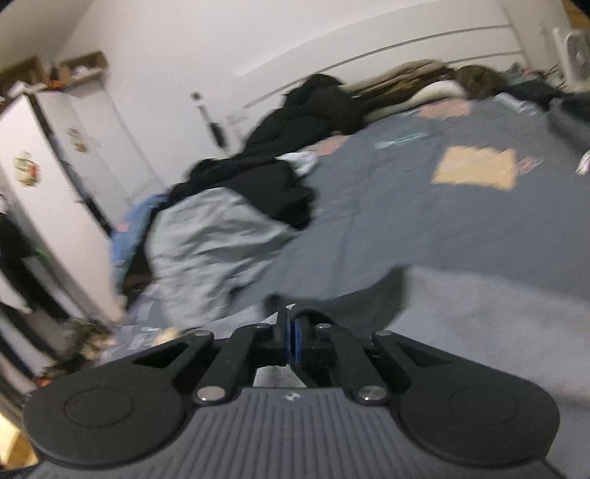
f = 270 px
Prompt: Check if the spot at (219, 320) is closer to camera than the spot at (436, 336).
Response: No.

Prompt: Check if the spot at (93, 321) is closer to camera than the spot at (377, 20).
Response: No.

Prompt: Check if the spot at (207, 181) is closer to camera than the spot at (245, 300).
Response: No.

Prompt: The spot at (507, 199) is less than 88 cm from camera, true?
Response: Yes.

Prompt: what's the real distance the spot at (93, 321) to the spot at (436, 336)
(Unit: cm)
Response: About 223.8 cm.

